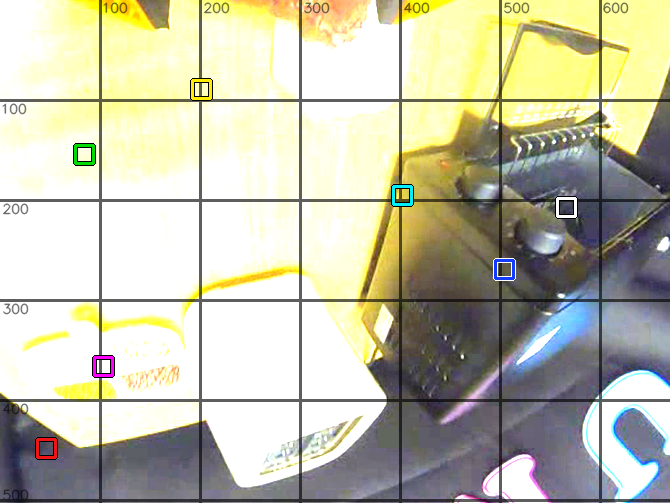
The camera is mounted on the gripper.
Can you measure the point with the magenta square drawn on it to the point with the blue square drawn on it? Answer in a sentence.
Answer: My estimate is 35.1 cm.
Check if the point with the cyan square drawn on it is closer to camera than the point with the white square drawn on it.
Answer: Yep
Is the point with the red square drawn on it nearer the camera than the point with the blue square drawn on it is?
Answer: Nope
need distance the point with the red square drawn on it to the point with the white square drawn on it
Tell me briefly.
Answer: ~100.6 cm
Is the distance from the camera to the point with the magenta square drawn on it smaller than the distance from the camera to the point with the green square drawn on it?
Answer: Nope
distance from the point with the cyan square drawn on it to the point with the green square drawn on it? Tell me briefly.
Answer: 24.9 cm
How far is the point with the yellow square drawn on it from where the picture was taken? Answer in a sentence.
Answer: The depth is 23.0 cm.
